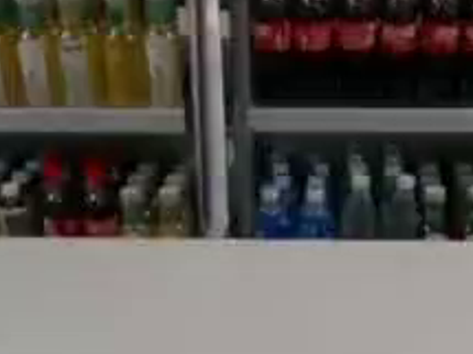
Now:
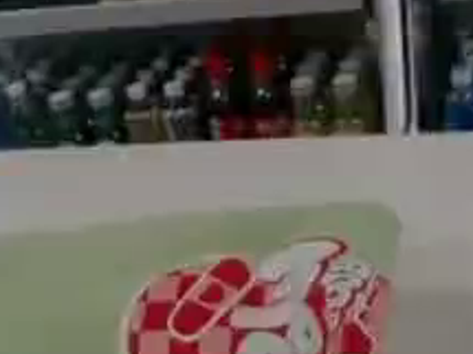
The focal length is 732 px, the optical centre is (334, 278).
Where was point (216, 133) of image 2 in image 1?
[49, 230]
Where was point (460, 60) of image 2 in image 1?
[270, 180]
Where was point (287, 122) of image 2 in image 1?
[116, 224]
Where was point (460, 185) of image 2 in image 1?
[223, 274]
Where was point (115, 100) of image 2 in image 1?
out of view
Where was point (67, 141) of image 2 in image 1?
out of view
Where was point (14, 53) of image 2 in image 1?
out of view
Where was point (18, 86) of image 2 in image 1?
out of view
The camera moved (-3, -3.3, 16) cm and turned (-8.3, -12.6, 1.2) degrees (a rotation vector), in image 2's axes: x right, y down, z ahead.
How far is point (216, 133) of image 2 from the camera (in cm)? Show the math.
Match in image 1: (49, 230)
Lens distortion: small
With the camera's turn undone = (49, 230) rotated by (8.3, 12.6, -1.2) degrees = (217, 131)
Parallax in y = 131 − 133 = -2 px, too small to triangulate
Estimated depth ≈ 123.1 cm
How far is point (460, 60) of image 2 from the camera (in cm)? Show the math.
Match in image 1: (270, 180)
Lens distortion: small
With the camera's turn undone = (270, 180) rotated by (8.3, 12.6, -1.2) degrees = (429, 68)
Parallax in x = 429 − 460 = -31 px
Pixels from centre = 429 − 334 = 95 px
Depth = (focal length × move right − pixels from centre × move ahead) / parallax = (732 × (-3) − 95 × 16) / (-31) = (-2196 − 1520) / (-31) = -3716 / (-31) = 119.9 cm
